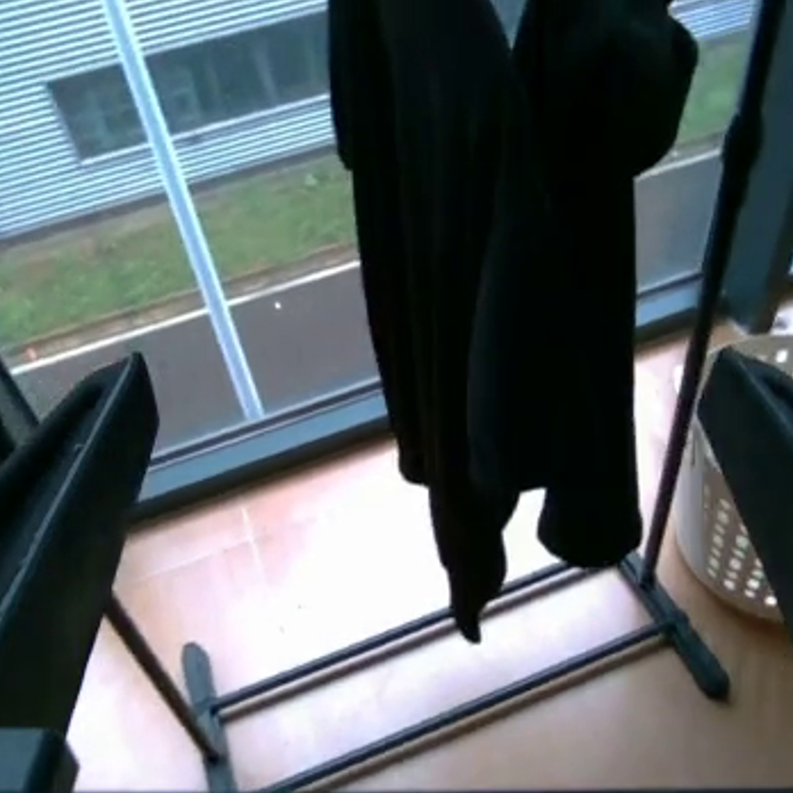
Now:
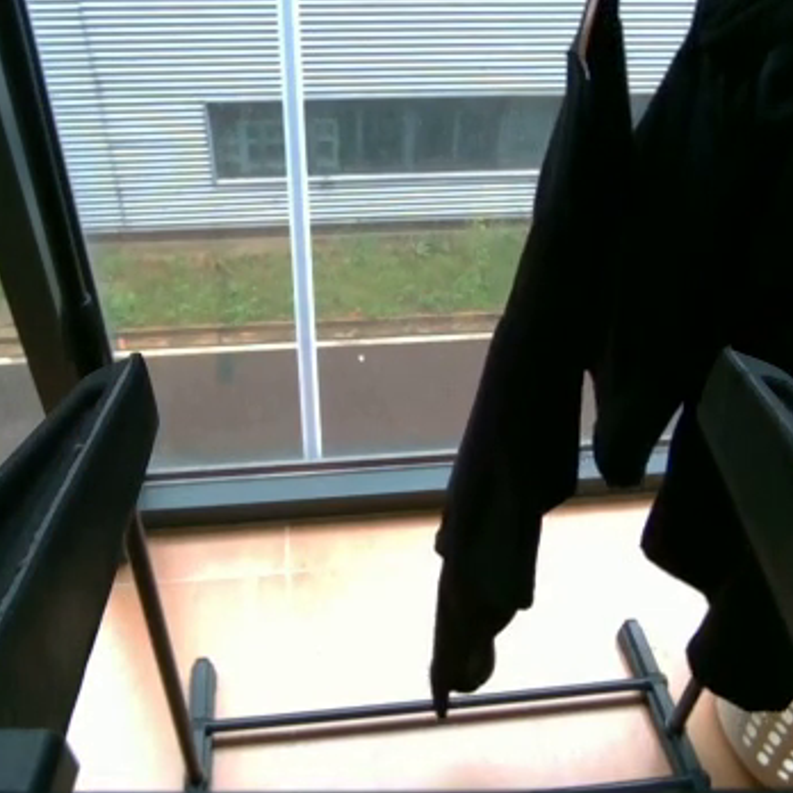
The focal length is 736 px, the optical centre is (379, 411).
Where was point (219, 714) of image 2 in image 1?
[220, 691]
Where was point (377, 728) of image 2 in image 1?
[377, 660]
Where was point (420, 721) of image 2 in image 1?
[414, 641]
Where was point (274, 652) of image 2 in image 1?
[262, 616]
